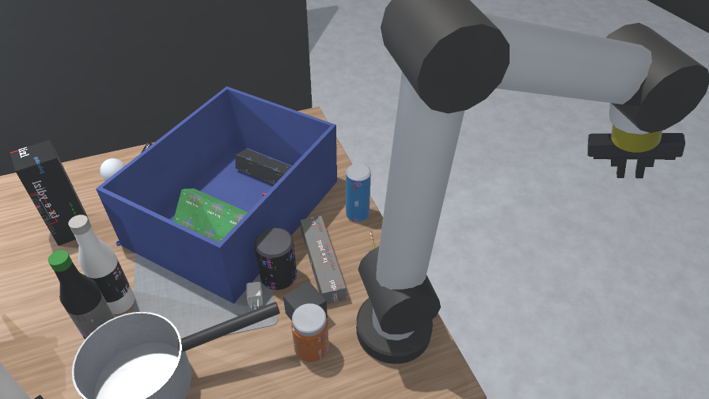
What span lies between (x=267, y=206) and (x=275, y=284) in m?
0.157

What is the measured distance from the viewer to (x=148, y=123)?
150.2 cm

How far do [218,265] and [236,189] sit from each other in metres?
0.328

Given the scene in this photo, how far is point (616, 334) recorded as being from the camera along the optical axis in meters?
1.879

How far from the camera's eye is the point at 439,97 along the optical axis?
60.2 centimetres

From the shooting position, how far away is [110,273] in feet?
3.241

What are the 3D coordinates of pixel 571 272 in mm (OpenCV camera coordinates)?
(810, 273, 2063)

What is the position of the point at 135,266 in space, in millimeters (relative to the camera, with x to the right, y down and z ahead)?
(-452, 138, 1142)

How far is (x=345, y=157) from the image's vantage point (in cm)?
139.3

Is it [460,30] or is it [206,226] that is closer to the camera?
[460,30]

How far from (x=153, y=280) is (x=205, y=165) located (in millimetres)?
328

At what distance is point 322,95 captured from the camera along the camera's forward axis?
9.377ft

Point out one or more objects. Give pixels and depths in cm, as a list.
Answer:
- pot (145, 355): 99.5 cm
- plug (254, 294): 105.2 cm
- box (48, 188): 108.5 cm

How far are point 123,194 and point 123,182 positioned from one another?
0.026 metres

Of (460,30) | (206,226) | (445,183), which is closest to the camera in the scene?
(460,30)

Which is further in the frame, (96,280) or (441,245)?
(441,245)

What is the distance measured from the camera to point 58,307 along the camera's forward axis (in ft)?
3.518

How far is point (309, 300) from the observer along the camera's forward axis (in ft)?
3.345
